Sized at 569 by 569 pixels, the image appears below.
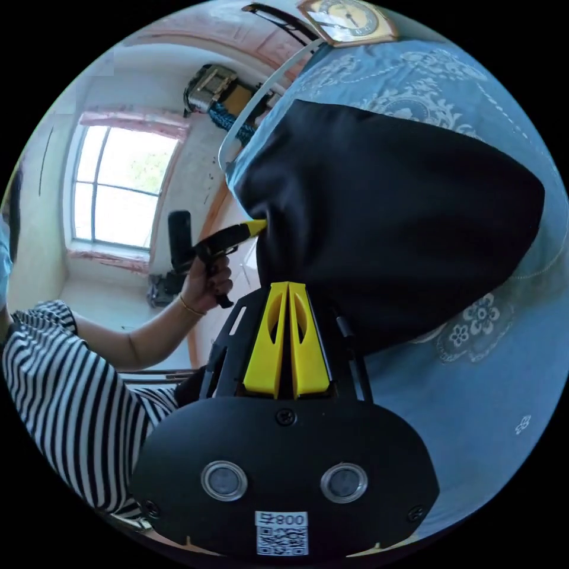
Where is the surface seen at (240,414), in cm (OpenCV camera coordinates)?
(-1.5, 4.1, 4.4)

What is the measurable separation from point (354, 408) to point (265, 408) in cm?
3.0

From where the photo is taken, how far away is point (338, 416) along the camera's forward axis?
44mm

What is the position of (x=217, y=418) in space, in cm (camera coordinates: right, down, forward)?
(-2.3, 4.2, 4.2)

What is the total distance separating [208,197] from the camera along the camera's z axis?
109.76 inches

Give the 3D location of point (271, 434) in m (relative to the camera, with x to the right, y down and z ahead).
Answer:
(-0.005, 0.044, 0.039)

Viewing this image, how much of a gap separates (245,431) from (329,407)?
2.8 cm

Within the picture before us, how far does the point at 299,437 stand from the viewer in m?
0.039

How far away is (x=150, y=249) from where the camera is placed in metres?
2.951

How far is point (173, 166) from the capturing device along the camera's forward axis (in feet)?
6.683

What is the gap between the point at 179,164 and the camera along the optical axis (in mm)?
2065

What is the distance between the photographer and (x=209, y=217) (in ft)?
10.135

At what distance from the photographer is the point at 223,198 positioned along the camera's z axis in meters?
2.885

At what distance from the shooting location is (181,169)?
2.144 m
